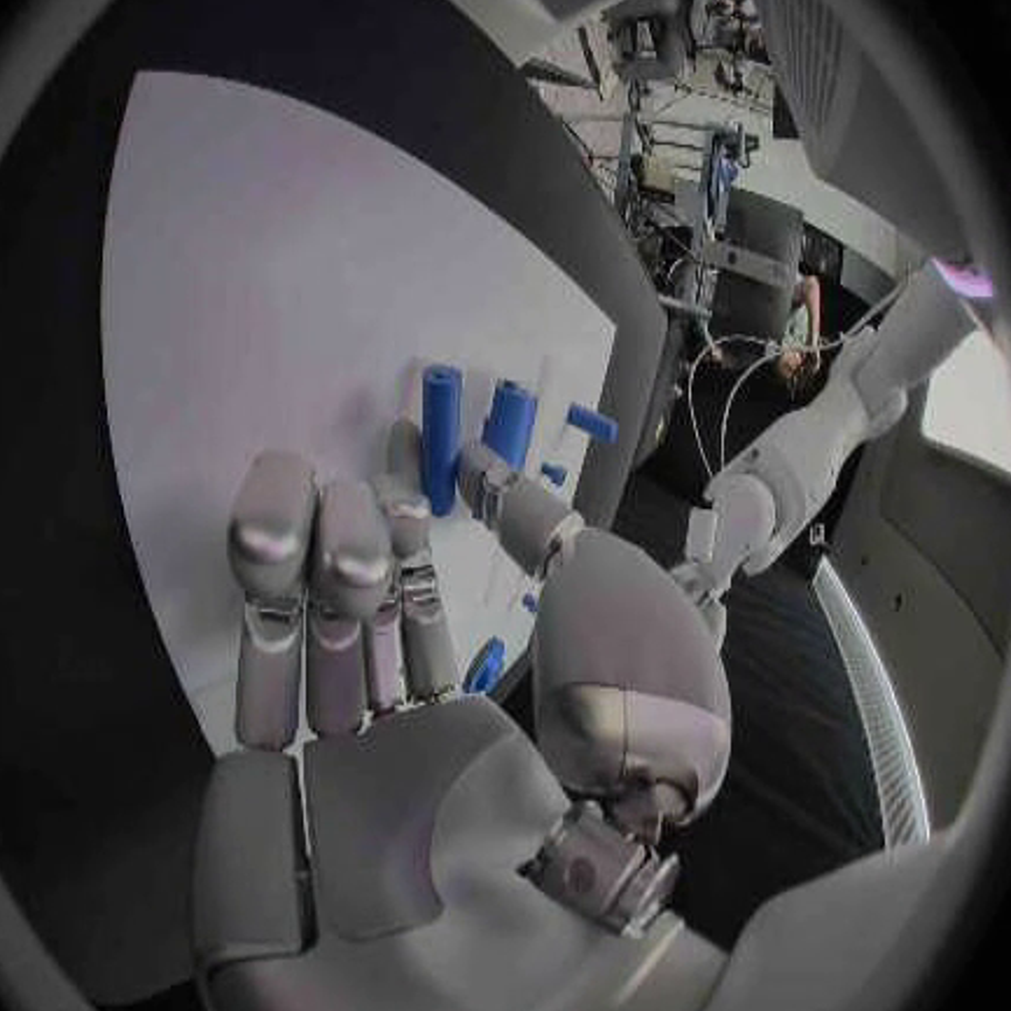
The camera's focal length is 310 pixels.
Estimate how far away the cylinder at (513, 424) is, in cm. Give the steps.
True span: about 2.4 cm
Endpoints: (488, 418), (533, 430)
Apparent span = sqrt((533 - 488)^2 + (430 - 418)^2) = 47 px
Depth = focal length * true span / apparent span = 310 * 2.4 / 47 = 15.8 cm
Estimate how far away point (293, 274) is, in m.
0.08
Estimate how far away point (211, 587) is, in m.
0.09
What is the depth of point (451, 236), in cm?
11.6
